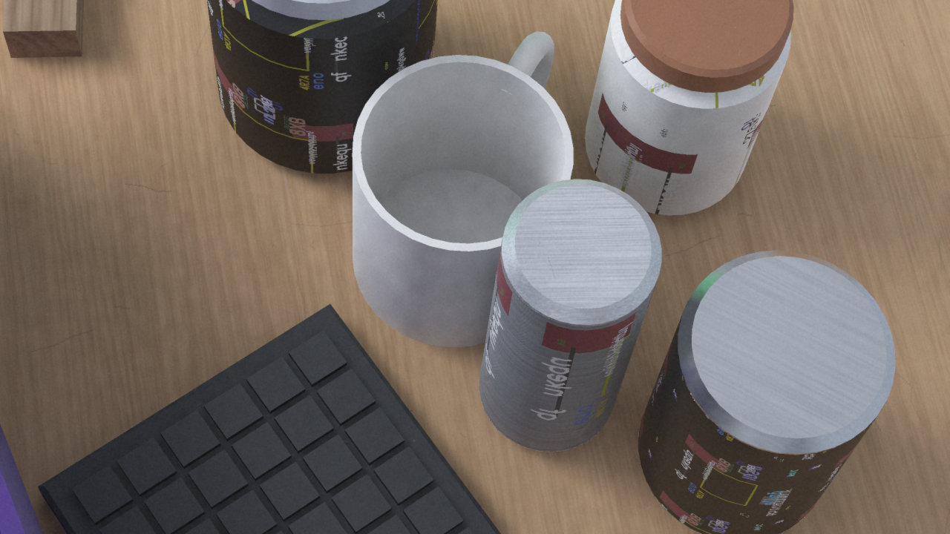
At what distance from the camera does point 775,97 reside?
2.719 feet

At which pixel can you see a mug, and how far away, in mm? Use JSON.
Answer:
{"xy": [450, 185], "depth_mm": 799}

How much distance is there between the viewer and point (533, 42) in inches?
29.25

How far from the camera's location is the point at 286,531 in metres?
0.72

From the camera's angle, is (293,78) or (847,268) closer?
(293,78)

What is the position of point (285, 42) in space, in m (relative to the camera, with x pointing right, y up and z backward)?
(-0.068, 0.080, -0.705)

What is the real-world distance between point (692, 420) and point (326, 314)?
0.16 m

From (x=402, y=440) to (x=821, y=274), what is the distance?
171 mm

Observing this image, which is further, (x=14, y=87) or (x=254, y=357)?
(x=14, y=87)

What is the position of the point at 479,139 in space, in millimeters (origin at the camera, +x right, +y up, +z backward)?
(2, 50, -775)

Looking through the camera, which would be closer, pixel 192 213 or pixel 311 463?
pixel 311 463

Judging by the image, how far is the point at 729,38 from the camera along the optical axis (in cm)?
70.5

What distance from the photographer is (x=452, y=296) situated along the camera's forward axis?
0.73m

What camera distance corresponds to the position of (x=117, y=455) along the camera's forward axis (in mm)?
733

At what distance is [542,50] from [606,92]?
30 mm

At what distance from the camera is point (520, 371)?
0.69m

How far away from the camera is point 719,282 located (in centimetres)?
67.0

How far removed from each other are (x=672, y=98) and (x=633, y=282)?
10.1 cm
